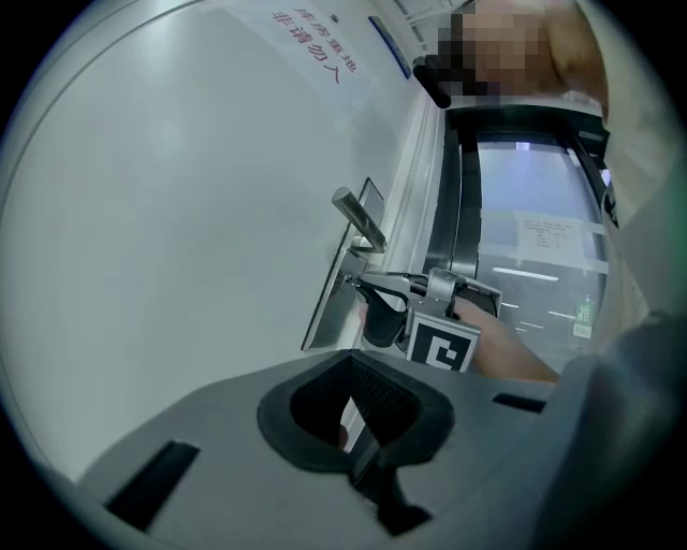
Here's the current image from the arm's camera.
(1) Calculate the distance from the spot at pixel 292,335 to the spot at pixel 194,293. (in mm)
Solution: Somewhere around 140 millimeters.
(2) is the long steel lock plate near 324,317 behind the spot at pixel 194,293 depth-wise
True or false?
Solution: true
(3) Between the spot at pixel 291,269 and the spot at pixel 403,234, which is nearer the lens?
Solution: The spot at pixel 291,269 is the nearer one.
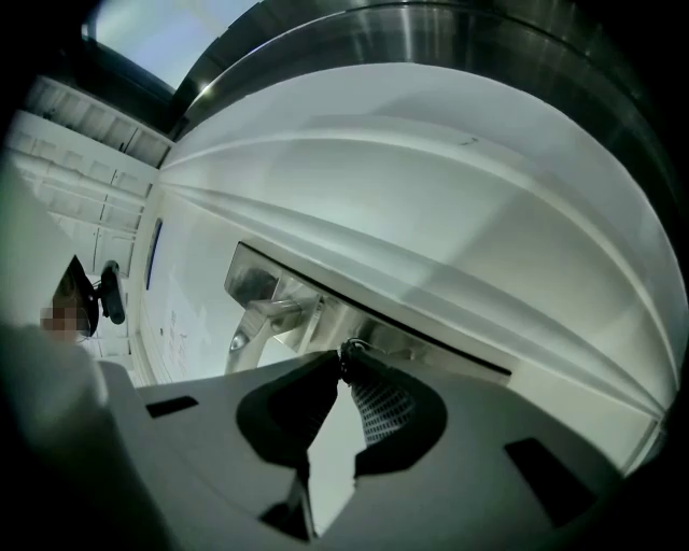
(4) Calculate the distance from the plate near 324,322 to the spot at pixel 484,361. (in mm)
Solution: Somewhere around 132 millimeters.
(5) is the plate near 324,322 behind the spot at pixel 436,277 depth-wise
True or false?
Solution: true
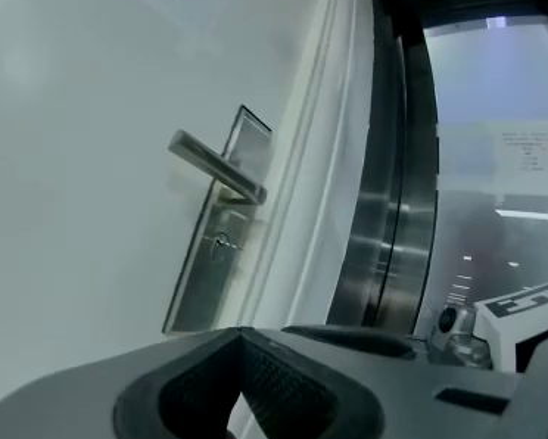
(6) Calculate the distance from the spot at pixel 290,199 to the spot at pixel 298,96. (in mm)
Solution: Somewhere around 199 millimeters.
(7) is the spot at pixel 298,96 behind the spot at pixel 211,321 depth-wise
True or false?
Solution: true
